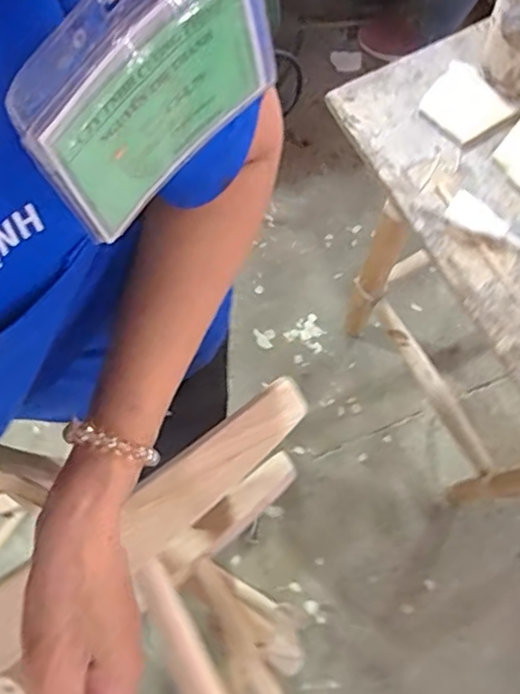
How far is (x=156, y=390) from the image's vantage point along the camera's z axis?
0.312 meters

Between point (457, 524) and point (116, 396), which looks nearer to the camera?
point (116, 396)

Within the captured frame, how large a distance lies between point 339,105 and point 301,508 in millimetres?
769

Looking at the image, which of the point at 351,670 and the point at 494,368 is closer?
the point at 351,670

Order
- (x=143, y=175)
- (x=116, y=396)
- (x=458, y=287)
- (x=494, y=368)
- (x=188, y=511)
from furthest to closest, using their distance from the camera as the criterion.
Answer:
(x=494, y=368), (x=458, y=287), (x=188, y=511), (x=116, y=396), (x=143, y=175)

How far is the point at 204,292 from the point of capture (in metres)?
0.319

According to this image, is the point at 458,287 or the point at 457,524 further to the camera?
the point at 457,524

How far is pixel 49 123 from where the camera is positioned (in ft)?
0.561

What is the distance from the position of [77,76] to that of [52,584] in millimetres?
216

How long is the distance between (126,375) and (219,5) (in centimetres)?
18.0

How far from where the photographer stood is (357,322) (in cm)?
125.8

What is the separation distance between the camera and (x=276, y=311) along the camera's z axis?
4.160 feet

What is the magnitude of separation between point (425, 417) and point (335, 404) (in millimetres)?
170

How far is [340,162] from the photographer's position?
132.6 cm

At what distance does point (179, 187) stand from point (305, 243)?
107.3cm

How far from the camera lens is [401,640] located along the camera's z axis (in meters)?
1.118

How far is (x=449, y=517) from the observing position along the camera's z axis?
3.797ft

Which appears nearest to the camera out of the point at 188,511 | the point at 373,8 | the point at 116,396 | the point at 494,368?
the point at 116,396

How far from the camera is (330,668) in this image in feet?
3.646

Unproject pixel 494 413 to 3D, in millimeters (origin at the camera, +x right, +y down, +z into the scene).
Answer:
(454, 124, 1219)

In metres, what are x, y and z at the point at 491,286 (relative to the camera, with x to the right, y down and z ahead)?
(0.222, -0.060, 0.594)

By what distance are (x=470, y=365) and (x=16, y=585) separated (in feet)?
3.276

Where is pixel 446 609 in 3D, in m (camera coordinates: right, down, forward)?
(0.328, 0.456, 1.136)
